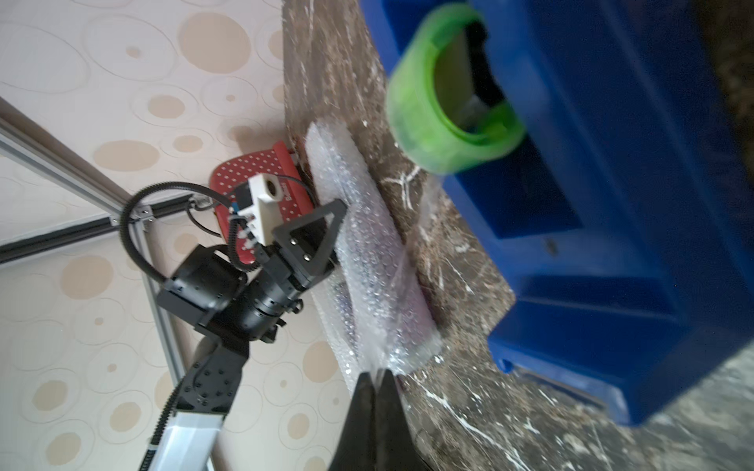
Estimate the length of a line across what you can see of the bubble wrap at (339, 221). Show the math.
Actual size ≈ 24.9 cm
Edges: (307, 135), (397, 373)
Size in the image = √((397 − 307)² + (373 − 135)²) = 254 px
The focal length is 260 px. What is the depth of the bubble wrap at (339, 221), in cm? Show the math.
Depth = focal length × actual size ÷ size in the image = 260 × 24.9 ÷ 254 = 25.5 cm
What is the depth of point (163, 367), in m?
0.67
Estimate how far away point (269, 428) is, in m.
0.70
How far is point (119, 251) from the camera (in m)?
0.71
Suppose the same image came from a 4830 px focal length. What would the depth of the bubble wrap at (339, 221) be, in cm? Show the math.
Depth = focal length × actual size ÷ size in the image = 4830 × 24.9 ÷ 254 = 473.5 cm
